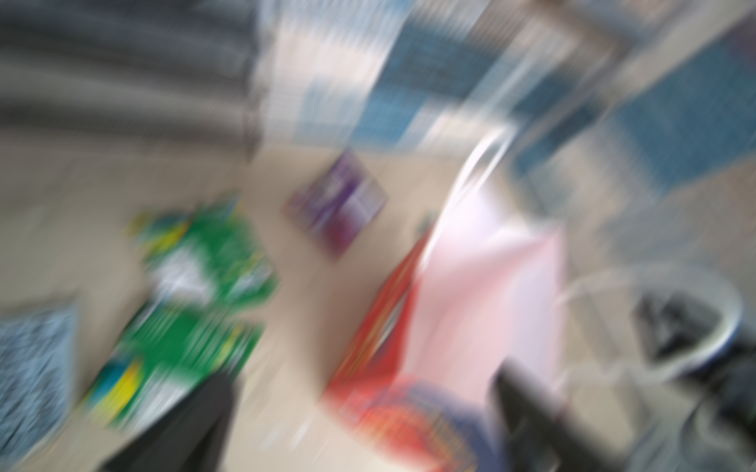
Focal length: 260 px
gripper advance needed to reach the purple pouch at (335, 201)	0.391 m
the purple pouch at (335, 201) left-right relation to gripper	left
